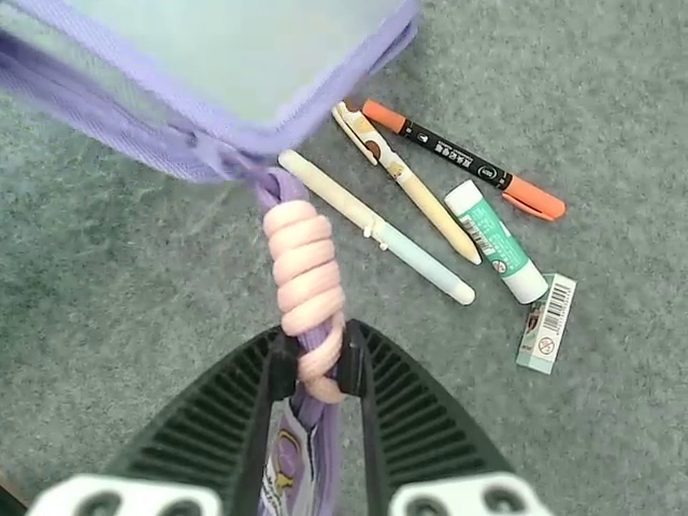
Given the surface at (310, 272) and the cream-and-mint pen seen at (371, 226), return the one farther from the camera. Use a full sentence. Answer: Of the two, the surface at (310, 272) and the cream-and-mint pen seen at (371, 226), the farther is the cream-and-mint pen seen at (371, 226).
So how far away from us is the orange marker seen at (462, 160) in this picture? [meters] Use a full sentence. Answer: The distance from the camera to the orange marker seen at (462, 160) is 0.291 meters.
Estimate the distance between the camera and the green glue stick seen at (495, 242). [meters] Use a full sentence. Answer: The green glue stick seen at (495, 242) sits 0.284 meters from the camera.
